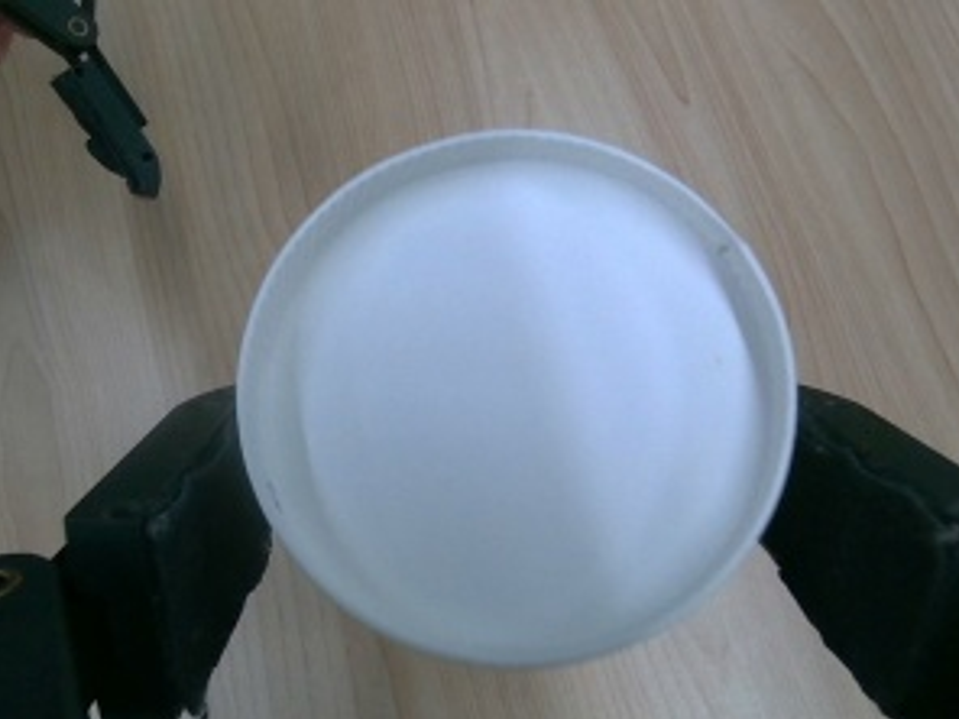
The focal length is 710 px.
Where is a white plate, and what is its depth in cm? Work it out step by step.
Location: (516, 380)
Endpoints: (241, 399), (795, 399)
Span in pixels = 795 - 241 = 554 px
True span: about 6.0 cm
Depth = focal length * true span / span in pixels = 710 * 6.0 / 554 = 7.7 cm
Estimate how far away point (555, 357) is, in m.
0.079
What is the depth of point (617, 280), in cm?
7.9
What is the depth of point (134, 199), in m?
0.288
